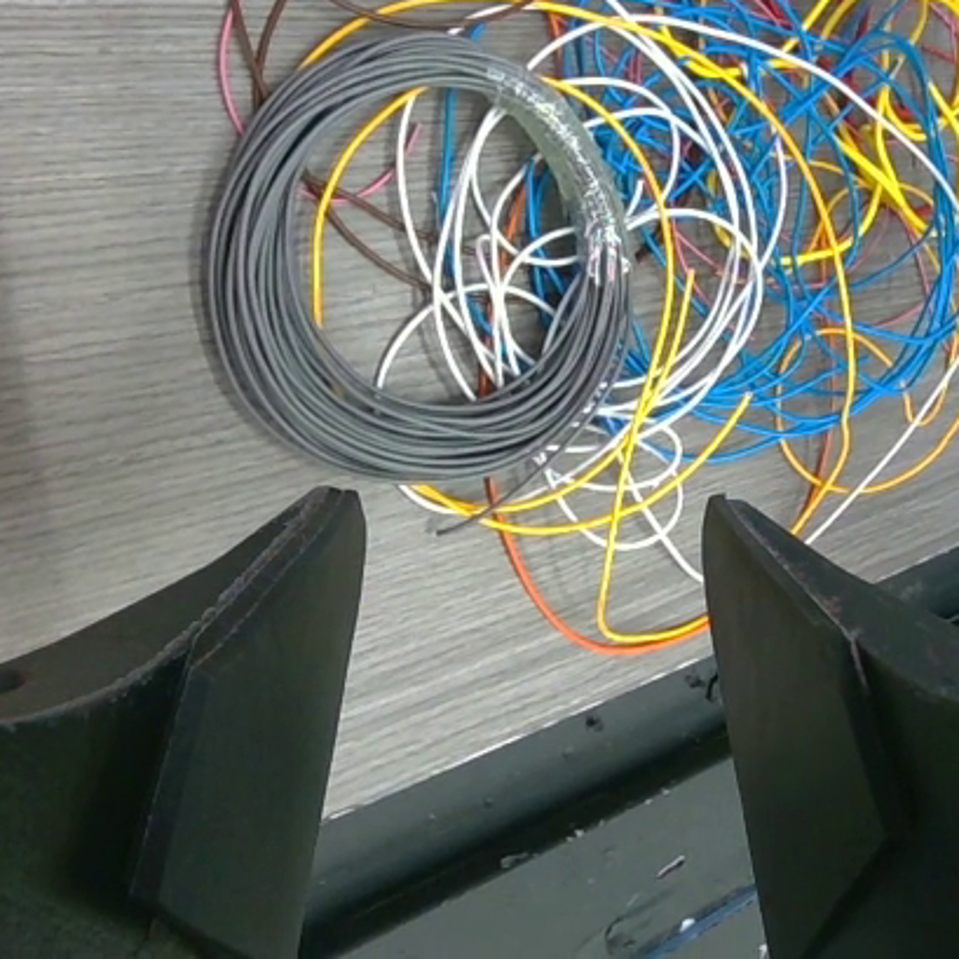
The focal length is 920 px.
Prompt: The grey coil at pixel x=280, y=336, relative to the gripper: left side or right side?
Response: Hmm, left.

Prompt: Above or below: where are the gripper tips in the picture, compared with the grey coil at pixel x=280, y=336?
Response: The gripper tips appear below the grey coil at pixel x=280, y=336 in the picture.

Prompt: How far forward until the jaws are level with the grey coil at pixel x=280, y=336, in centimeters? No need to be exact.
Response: Something like 8cm.

